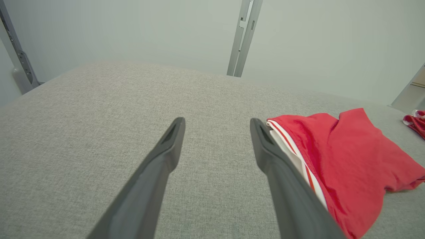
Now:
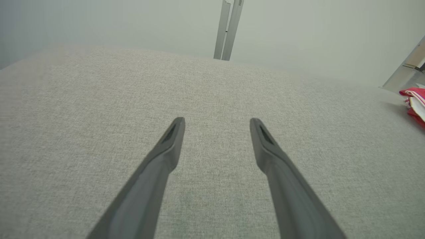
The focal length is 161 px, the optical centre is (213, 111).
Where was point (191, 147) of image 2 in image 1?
[215, 143]
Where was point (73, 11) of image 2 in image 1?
[107, 31]
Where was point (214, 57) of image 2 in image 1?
[227, 73]
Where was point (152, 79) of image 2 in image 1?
[180, 90]
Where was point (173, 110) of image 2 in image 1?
[198, 115]
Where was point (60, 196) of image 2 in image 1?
[119, 172]
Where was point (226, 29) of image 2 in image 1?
[239, 49]
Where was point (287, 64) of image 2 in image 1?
[296, 82]
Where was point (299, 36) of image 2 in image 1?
[307, 56]
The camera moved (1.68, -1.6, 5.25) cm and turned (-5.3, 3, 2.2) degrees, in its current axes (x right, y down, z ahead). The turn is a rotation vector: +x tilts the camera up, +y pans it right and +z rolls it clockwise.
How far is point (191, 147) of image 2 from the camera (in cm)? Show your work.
Match in image 1: (215, 143)
Lens distortion: small
With the camera's turn undone = (215, 143) rotated by (5.3, -3, -2.2) degrees = (208, 128)
Parallax in y = 128 - 147 = -19 px
Pixels from centre = 128 - 111 = 17 px
Depth = (focal length × move down - pixels from centre × move ahead) / parallax = (161 × (-1.6) - 17 × 5.25) / (-19) = (-257.6 - 89.25) / (-19) = -346.85 / (-19) = 18.3 cm
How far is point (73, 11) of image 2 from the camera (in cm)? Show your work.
Match in image 1: (107, 31)
Lens distortion: too large to triangulate
Depth ≈ 59.9 cm
